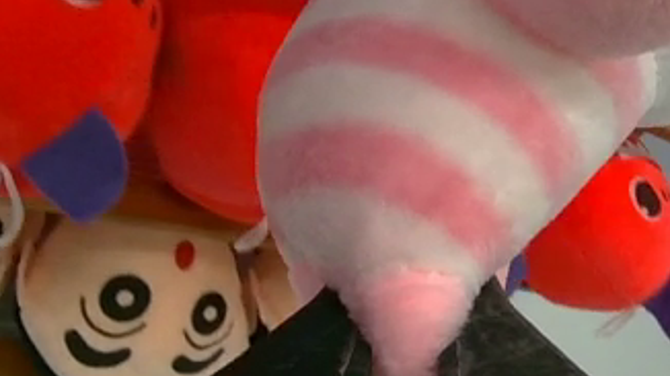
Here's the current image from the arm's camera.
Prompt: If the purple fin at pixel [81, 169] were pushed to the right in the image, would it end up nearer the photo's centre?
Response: yes

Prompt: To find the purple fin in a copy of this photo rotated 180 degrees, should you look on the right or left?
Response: right

